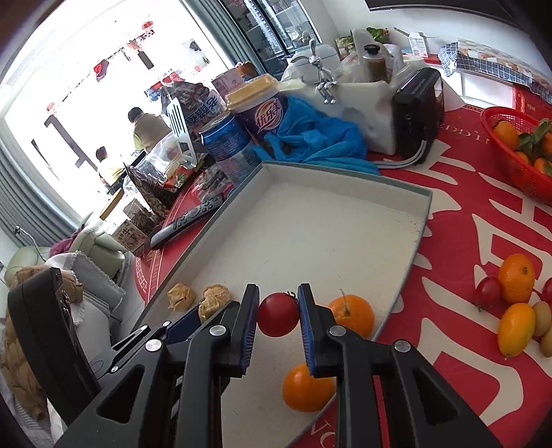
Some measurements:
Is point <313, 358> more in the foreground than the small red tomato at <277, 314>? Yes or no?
yes
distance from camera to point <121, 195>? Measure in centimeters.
Close to 45.9 cm.
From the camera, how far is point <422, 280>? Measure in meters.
0.136 m, roughly.
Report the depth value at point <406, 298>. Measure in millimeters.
I'd estimate 135 mm.
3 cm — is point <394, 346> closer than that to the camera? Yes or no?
no
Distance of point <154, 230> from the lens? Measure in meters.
Looks like 0.486 m.
